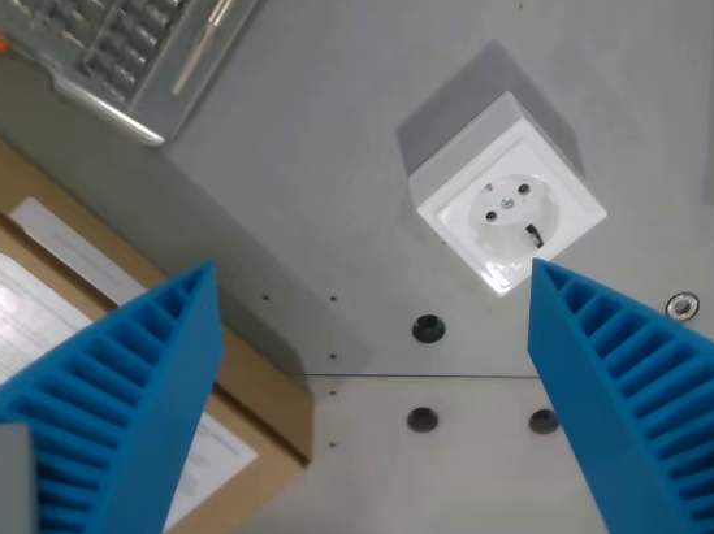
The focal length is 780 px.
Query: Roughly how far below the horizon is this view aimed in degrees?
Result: 64
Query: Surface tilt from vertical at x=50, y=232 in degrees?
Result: 2
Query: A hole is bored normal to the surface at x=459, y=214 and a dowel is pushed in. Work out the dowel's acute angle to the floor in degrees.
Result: 76
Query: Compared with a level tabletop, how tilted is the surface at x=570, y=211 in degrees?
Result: 15
